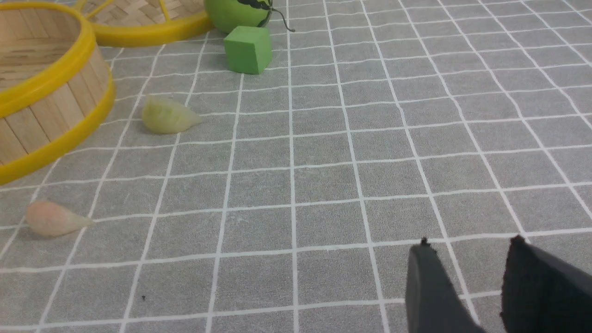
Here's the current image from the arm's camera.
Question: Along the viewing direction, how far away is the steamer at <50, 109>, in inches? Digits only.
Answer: 13.1

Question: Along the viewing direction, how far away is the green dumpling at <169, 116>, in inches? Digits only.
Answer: 13.9

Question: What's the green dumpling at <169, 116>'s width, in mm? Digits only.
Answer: 28

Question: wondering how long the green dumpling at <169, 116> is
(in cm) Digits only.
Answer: 4.9

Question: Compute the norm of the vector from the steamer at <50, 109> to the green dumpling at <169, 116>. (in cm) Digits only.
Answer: 8.9

